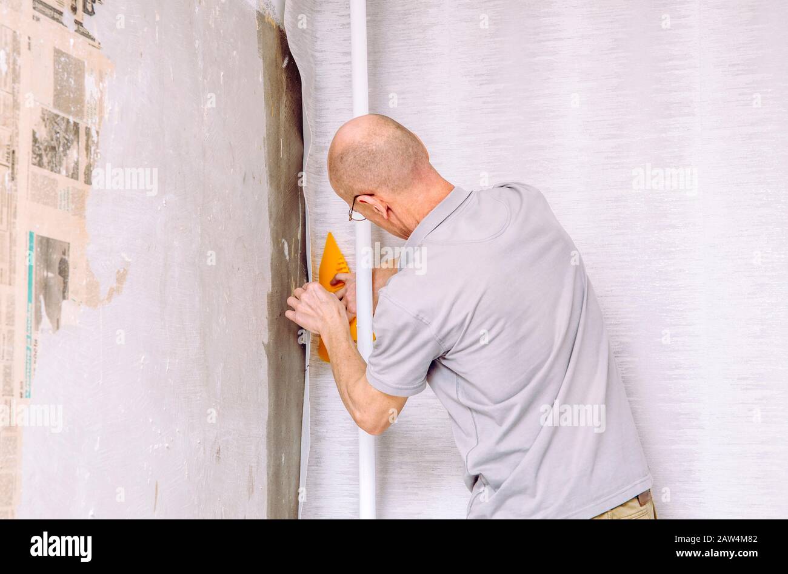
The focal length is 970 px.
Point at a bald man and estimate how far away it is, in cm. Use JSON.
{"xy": [480, 335], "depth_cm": 170.5}
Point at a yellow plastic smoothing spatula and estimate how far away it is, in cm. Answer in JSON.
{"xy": [325, 278], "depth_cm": 220.5}
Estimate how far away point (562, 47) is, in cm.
220.5
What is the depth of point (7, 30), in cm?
129.7
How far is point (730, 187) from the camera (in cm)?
212.8
